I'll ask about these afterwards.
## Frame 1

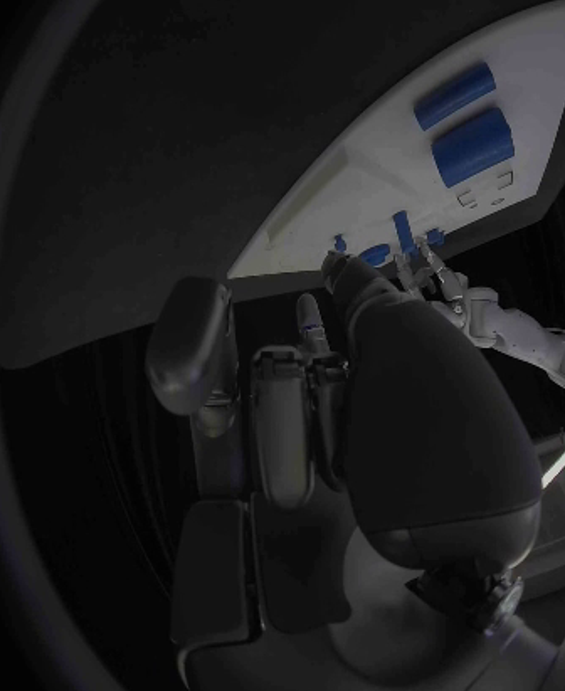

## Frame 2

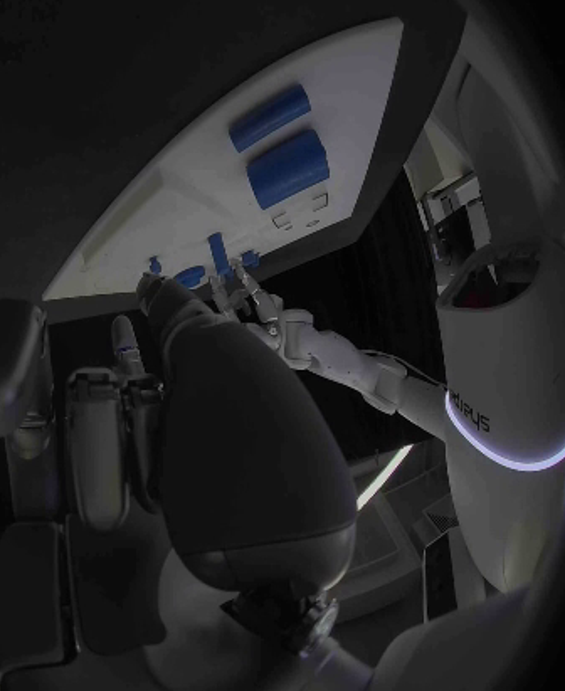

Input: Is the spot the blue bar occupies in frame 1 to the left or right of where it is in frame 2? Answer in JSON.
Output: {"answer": "right"}
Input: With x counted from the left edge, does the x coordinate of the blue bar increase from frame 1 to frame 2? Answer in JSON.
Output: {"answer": "no"}
